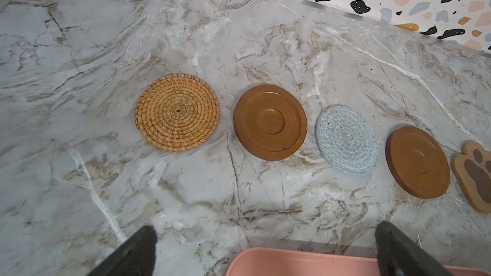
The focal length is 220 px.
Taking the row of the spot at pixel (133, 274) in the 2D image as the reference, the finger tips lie above it.
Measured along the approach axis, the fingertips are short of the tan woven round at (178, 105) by 21.7cm.
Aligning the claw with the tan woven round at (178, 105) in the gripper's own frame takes 11.4cm to the left and 4.3cm down.
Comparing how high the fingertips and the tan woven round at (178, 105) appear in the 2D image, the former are lower.
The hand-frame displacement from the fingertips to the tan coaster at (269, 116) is 1.1cm to the right, 6.7cm down and 23.1cm forward.
